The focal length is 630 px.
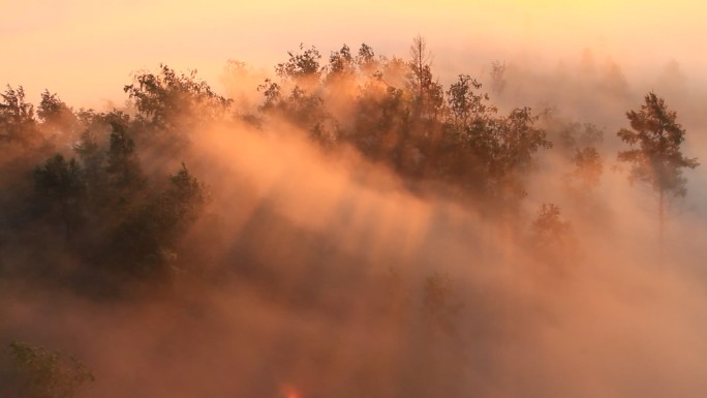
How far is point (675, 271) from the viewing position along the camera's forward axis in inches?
2172

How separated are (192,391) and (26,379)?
8000 mm

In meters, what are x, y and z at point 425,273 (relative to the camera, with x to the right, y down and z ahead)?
(5.02, 5.20, 43.69)

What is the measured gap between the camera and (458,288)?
147ft

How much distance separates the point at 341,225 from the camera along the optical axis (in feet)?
146

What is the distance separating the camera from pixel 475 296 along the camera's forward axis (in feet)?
147

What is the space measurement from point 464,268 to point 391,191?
783 cm

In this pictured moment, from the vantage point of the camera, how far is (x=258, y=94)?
1986 inches

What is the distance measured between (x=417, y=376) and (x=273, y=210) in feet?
48.1

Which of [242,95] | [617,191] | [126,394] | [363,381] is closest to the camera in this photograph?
[126,394]

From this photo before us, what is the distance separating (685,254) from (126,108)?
54.0 m

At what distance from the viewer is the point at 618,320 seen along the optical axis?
47.5m

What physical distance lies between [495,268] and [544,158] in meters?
30.6

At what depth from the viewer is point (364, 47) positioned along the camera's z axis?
5228 cm

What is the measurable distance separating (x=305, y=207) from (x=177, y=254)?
14758 millimetres

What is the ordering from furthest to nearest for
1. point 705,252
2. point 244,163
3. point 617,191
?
point 617,191, point 705,252, point 244,163

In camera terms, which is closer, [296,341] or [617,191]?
[296,341]

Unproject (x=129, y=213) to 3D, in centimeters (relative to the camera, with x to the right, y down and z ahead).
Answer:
(-1058, 68, 2956)

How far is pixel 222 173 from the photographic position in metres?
41.9

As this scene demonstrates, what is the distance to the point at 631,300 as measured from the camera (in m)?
50.4

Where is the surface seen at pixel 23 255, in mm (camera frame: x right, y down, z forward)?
(-17058, 2936, 32312)

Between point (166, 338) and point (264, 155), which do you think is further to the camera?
point (264, 155)

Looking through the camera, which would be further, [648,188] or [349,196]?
[648,188]
